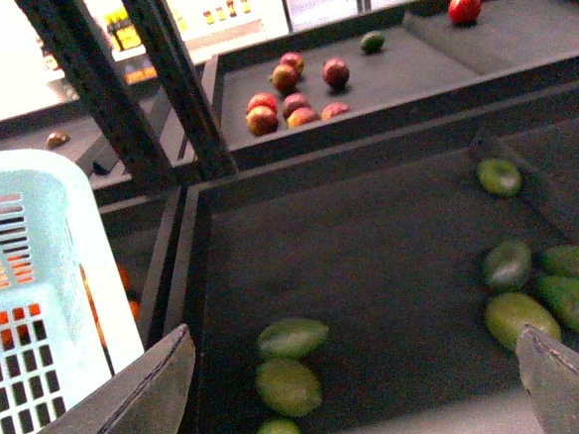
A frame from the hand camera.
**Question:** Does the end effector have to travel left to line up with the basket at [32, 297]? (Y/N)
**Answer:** Y

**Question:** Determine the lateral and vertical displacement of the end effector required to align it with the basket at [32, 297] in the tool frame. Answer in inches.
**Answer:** 10.9 left, then 6.5 down

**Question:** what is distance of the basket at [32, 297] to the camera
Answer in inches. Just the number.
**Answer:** 14.9

